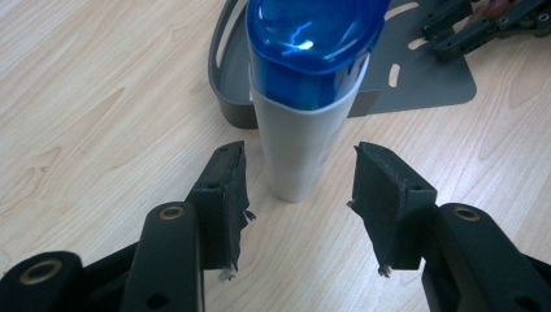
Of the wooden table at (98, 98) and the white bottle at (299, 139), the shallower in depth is the white bottle.
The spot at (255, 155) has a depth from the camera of 22.9 centimeters.
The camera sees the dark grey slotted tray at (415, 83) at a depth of 24.5 centimeters.
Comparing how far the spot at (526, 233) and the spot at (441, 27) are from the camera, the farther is the spot at (441, 27).
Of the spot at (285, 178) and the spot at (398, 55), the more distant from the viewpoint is the spot at (398, 55).
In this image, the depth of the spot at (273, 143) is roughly 11.1 centimeters.
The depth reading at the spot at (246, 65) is 25.5 centimeters.
